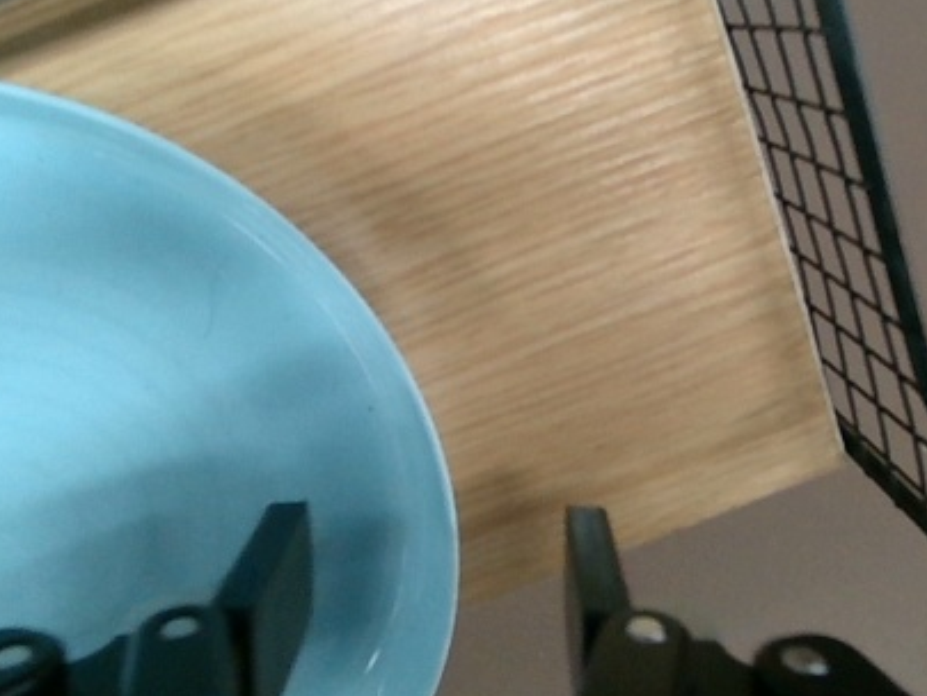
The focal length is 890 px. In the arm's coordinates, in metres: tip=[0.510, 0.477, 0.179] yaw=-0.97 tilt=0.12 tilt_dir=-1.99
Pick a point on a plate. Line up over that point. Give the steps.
Plate: pixel (56, 349)
Spot straight below the gripper: (444, 559)
Offset right in the picture: about -0.072 m
Offset up in the picture: about 0.038 m
Picture right, in the arm's axes = (cos(yaw), sin(yaw)) = (cos(-0.97), sin(-0.97)) = (0.565, -0.825)
Picture up, in the arm's axes = (-sin(yaw), cos(yaw)) = (0.825, 0.565)
Move = offset right * picture right + offset up * picture up = -0.072 * (0.565, -0.825) + 0.038 * (0.825, 0.565) = (-0.009, 0.081) m
Goal = tip + move = (0.510, 0.477) + (-0.009, 0.081) = (0.501, 0.558) m
Distance to move = sqrt((-0.009)^2 + 0.081^2) = 0.081 m
Lined up before moving (within 0.02 m)? 0.081 >= 0.02, so no
